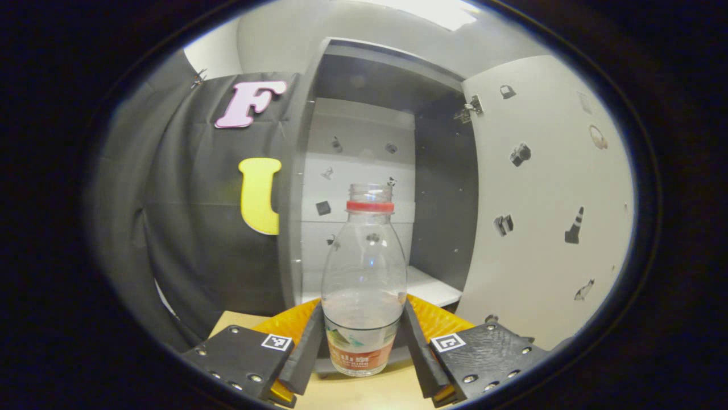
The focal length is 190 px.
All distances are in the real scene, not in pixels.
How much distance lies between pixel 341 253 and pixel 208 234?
690 millimetres

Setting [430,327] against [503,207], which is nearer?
[430,327]

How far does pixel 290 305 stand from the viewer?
208 millimetres

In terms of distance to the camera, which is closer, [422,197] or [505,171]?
[505,171]

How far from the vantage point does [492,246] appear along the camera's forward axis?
281 millimetres

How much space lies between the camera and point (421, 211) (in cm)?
56.3

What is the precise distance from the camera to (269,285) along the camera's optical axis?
56.4 centimetres

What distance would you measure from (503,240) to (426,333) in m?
0.29

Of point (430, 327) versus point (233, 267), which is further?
point (233, 267)

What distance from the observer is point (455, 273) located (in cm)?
38.4

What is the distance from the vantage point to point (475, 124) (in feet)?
1.05

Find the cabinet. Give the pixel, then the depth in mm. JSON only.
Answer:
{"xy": [364, 142], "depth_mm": 558}

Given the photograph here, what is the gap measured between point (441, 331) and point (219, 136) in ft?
3.00

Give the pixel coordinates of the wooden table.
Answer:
(364, 392)

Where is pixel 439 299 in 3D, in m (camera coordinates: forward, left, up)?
(0.337, -0.173, -0.237)

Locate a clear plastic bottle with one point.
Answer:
(364, 273)

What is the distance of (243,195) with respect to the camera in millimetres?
554

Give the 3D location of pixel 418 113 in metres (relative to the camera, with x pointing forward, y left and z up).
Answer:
(0.574, -0.207, 0.400)

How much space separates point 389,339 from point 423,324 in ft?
0.15

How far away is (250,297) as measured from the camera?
53.5cm
